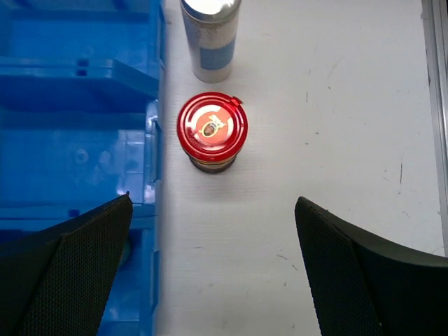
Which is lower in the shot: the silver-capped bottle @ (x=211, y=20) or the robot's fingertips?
The robot's fingertips are lower in the shot.
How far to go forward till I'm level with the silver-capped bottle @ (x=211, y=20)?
Around 18.9 cm to go.
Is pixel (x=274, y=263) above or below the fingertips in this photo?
In the photo, pixel (x=274, y=263) is below the fingertips.
